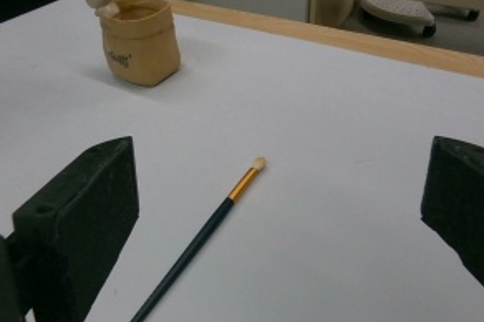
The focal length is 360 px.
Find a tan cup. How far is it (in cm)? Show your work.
Pixel: (140, 43)
Edges: (103, 47), (175, 33)
Size in pixels = √((175 − 103)² + (47 − 33)²) = 73 px
Real size ≈ 7.7 cm
Depth = focal length × real size / size in pixels = 360 × 7.7 / 73 = 38.0 cm
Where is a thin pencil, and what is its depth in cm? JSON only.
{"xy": [221, 213], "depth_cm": 25.1}
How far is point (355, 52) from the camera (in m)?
0.43
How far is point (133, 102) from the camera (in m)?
0.37
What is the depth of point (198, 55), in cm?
44.3
